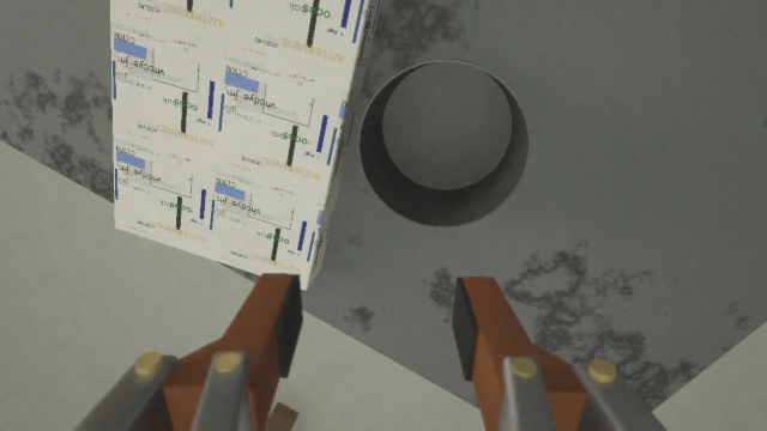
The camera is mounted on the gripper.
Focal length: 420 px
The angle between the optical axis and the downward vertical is 25 degrees.
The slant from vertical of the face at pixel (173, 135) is 90 degrees.
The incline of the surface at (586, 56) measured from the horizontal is 0 degrees.
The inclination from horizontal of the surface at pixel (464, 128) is 0 degrees.
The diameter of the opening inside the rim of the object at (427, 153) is 8.3 cm.
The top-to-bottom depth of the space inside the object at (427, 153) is 5.4 cm.
